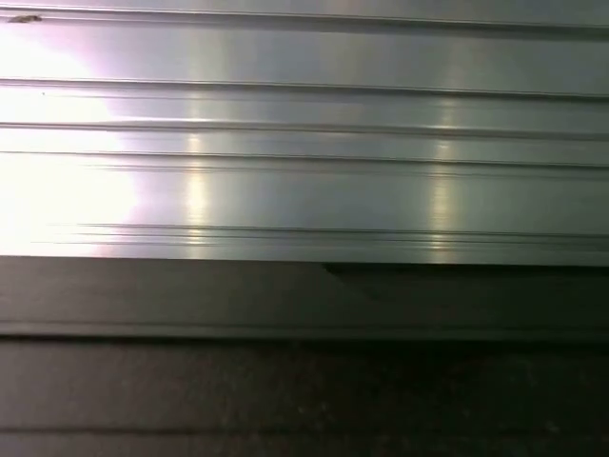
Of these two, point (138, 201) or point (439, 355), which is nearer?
point (439, 355)

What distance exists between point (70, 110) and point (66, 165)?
1.35 inches

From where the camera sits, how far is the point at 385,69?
0.684 feet

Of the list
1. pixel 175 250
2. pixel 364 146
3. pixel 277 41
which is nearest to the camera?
pixel 277 41

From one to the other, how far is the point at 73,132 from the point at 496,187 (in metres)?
0.265

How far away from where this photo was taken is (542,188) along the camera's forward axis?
0.818 feet

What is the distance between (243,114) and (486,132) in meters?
0.144

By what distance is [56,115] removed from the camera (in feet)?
0.702

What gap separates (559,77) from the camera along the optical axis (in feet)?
0.688

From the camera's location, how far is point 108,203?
0.244 meters

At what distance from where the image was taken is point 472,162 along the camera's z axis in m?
0.236

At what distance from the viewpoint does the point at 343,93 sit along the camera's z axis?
0.210m

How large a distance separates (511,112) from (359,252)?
0.126 m

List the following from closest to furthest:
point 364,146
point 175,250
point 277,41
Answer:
point 277,41 → point 364,146 → point 175,250

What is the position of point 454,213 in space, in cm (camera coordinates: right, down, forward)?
(10.3, -1.4, 25.6)

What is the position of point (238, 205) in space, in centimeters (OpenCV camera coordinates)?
(-4.2, -1.9, 24.7)

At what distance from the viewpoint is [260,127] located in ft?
0.719

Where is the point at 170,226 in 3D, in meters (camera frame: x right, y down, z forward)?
(-0.088, -0.005, 0.252)

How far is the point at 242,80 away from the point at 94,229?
0.468ft

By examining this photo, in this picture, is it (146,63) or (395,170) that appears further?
(395,170)

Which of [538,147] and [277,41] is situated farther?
[538,147]

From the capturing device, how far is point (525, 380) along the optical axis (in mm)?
206

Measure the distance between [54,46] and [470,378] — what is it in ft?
0.969
